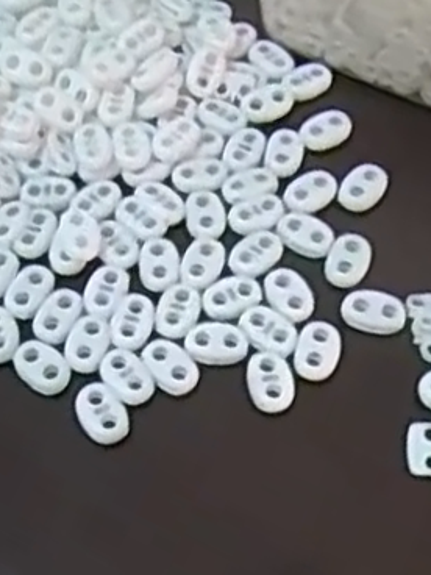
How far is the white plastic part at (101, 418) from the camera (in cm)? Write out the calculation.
Endpoints: (101, 382), (101, 445)
Real size ~ 2.2 cm
Size in pixels = 445 - 382 = 63 px
Focal length ~ 970 px
Distance = focal length * real size / size in pixels = 970 * 2.2 / 63 = 33.9 cm
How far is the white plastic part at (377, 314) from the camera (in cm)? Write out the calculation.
Endpoints: (340, 306), (406, 317)
Real size ~ 2.4 cm
Size in pixels = sqrt((406 - 340)**2 + (317 - 306)**2) = 67 px
Distance = focal length * real size / size in pixels = 970 * 2.4 / 67 = 34.7 cm
